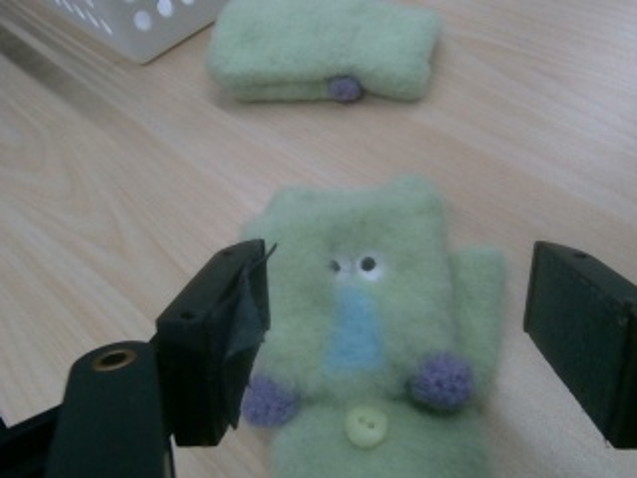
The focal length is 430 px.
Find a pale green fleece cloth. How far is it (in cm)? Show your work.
Pixel: (289, 44)
Edge pixels: (210, 50), (430, 50)
Size in pixels = 430 - 210 = 220 px
Real size ≈ 10.6 cm
Depth = focal length · real size / size in pixels = 430 · 10.6 / 220 = 20.7 cm
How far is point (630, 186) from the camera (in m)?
0.16
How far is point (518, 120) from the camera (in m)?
0.18
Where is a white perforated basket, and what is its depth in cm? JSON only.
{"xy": [140, 24], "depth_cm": 22.9}
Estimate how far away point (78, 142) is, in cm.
21.5
